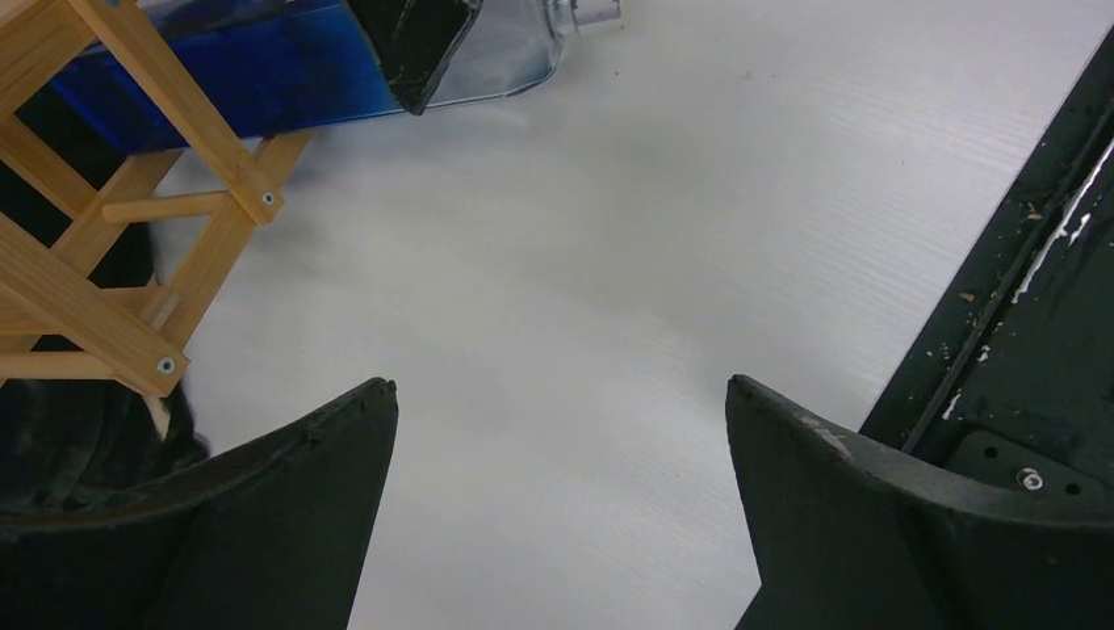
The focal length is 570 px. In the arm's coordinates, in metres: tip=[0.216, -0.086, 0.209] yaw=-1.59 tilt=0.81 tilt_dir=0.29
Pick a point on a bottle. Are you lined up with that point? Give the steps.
Bottle: at (276, 55)
Going straight down, the gripper lands at: (663, 307)
Error right in the image: about -0.175 m
Error up in the image: about 0.131 m
Image right, in the arm's axes = (cos(yaw), sin(yaw)) = (cos(-1.59), sin(-1.59)) = (-0.019, -1.000)
Image up, in the arm's axes = (-sin(yaw), cos(yaw)) = (1.000, -0.019)
Move = error right * image right + error up * image up = -0.175 * (-0.019, -1.000) + 0.131 * (1.000, -0.019) = (0.134, 0.173) m
New position = tip + move = (0.216, -0.086) + (0.134, 0.173) = (0.350, 0.087) m
Distance to move = sqrt(0.134^2 + 0.173^2) = 0.219 m
Lined up (within 0.02 m)? 0.219 >= 0.02, so no
